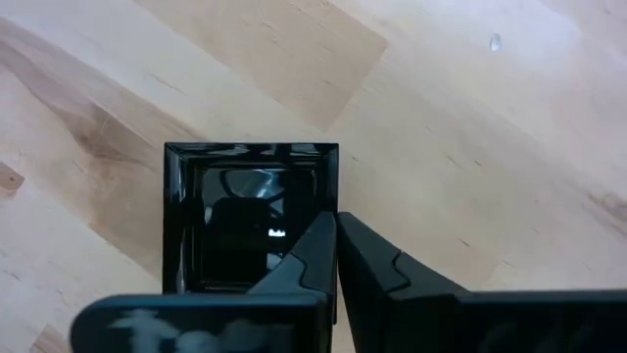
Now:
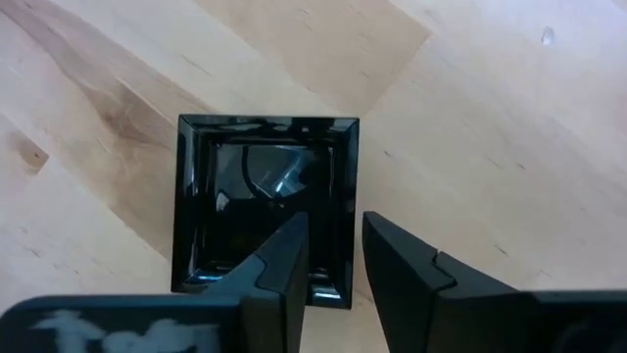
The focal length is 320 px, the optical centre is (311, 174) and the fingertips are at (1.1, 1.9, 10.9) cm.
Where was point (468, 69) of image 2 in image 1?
[425, 75]
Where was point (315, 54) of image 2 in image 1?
[282, 68]
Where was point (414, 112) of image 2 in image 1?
[377, 118]
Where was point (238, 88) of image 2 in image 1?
[210, 104]
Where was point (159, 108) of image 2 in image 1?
[133, 127]
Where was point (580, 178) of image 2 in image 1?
[532, 172]
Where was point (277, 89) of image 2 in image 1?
[248, 104]
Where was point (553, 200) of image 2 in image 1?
[509, 194]
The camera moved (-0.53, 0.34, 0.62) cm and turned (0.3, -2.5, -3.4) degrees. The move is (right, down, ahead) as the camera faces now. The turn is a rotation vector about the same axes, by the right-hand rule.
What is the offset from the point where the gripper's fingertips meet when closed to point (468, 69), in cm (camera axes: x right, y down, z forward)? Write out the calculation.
In image 1: (425, 75)
Lens distortion: small
Corrected for the turn = (425, 75) rotated by (-0.3, 2.5, 3.4) degrees = (447, 83)
Shift in x = 447 - 468 = -21 px
Pixels from centre = 447 - 311 = 136 px
Depth = (focal length · move right - pixels from centre · move ahead) / shift = (320 · (-0.53) - 136 · 0.62) / (-21) = (-169.6 - 84.32) / (-21) = -253.92 / (-21) = 12.1 cm
Right of the camera = (x - centre x) · depth / focal length = (468 - 311) · 12.1 / 320 = 5.9 cm
Down from the camera = (y - centre y) · depth / focal length = (69 - 174) · 12.1 / 320 = -4.0 cm
From the fingertips = (right, down, depth) - fingertips = (5.9, -4.0, 12.1) - (1.1, 1.9, 10.9) = (4.8, -5.9, 1.2) cm
Between the fingers? no
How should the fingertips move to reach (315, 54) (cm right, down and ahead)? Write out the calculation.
In image 1: (282, 68)
Lens distortion: small
Corrected for the turn = (282, 68) rotated by (-0.3, 2.5, 3.4) degrees = (302, 69)
Shift in y = 69 - 54 = 15 px
Pixels from centre = 69 - 174 = -105 px
Depth = (focal length · move down - pixels from centre · move ahead) / shift = (320 · 0.34 - (-105) · 0.62) / 15 = (108.8 - (-65.1)) / 15 = 173.9 / 15 = 11.6 cm
Right of the camera = (x - centre x) · depth / focal length = (315 - 311) · 11.6 / 320 = 0.1 cm
Down from the camera = (y - centre y) · depth / focal length = (54 - 174) · 11.6 / 320 = -4.3 cm
From the fingertips = (right, down, depth) - fingertips = (0.1, -4.3, 11.6) - (1.1, 1.9, 10.9) = (-1.0, -6.2, 0.7) cm
Between the fingers? no
